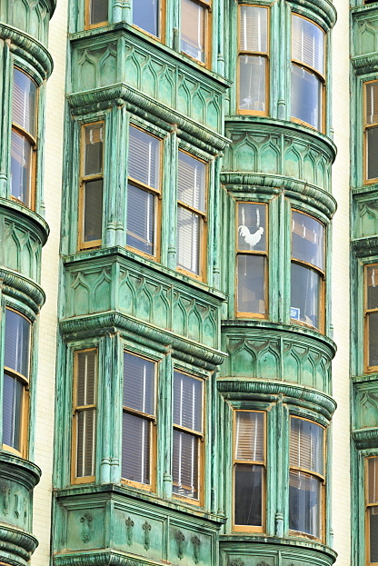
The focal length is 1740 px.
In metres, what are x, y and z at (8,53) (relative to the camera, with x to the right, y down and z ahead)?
(-2.71, -3.46, 26.16)

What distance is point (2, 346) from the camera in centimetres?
2498

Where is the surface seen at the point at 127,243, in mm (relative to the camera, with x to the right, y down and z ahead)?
(-1009, -657, 28632)

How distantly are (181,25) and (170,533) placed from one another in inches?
360

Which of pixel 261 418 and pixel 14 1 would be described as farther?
pixel 261 418

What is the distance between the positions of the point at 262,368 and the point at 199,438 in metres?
2.59

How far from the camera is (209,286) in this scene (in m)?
30.2

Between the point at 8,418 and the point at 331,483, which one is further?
the point at 331,483

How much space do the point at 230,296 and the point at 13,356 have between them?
23.6 feet

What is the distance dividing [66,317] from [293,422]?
5617 millimetres

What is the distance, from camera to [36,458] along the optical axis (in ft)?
89.6

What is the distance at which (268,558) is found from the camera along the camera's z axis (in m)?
30.8

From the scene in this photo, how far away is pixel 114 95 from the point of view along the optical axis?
28979 millimetres

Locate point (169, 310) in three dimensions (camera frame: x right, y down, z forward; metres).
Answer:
(-0.33, 0.46, 29.20)

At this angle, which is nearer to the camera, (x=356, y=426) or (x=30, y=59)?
(x=30, y=59)

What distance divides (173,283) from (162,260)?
44 cm

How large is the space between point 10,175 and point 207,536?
739 centimetres

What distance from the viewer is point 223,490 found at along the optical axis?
1213 inches

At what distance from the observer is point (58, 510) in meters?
27.5

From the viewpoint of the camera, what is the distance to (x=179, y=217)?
30205 mm

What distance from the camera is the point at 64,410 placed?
28.0 metres
